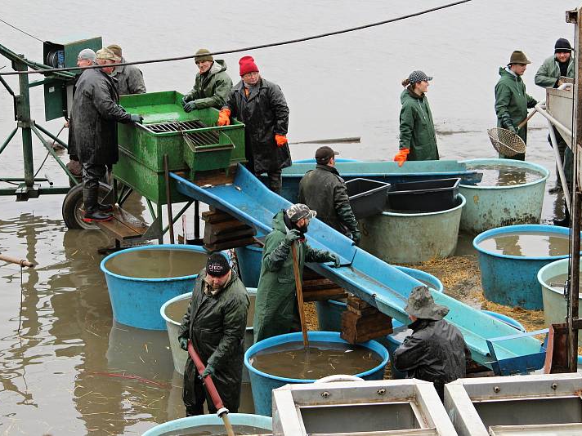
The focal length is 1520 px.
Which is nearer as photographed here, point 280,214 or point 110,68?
point 280,214

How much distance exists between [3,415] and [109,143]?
5044mm

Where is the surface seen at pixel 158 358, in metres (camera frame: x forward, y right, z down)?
(13.69, -1.19, 1.26)

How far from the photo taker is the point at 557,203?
20379 millimetres

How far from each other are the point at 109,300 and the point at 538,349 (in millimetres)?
5712

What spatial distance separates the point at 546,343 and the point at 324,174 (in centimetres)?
441

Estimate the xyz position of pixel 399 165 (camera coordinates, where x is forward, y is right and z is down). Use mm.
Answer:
(18160, 1294, -630)

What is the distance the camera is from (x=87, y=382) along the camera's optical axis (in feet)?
42.4

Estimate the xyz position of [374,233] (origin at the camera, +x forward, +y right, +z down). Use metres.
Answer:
(16.92, 0.93, 0.18)

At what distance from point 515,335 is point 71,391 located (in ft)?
12.4

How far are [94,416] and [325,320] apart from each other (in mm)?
2443

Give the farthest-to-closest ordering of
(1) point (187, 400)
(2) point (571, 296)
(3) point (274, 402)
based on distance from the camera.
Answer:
1. (1) point (187, 400)
2. (2) point (571, 296)
3. (3) point (274, 402)

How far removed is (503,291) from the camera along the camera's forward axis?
15.1 meters

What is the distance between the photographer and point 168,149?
49.9 feet

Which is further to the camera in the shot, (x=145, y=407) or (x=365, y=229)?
(x=365, y=229)

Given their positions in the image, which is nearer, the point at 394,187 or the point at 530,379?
the point at 530,379

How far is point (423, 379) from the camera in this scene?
401 inches

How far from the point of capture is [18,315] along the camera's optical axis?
1506 cm

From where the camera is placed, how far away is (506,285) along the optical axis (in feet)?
49.2

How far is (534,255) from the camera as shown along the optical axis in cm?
1539

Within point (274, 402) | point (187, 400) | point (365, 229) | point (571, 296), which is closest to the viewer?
point (274, 402)

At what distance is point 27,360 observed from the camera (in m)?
13.5

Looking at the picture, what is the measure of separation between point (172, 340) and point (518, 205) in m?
6.35
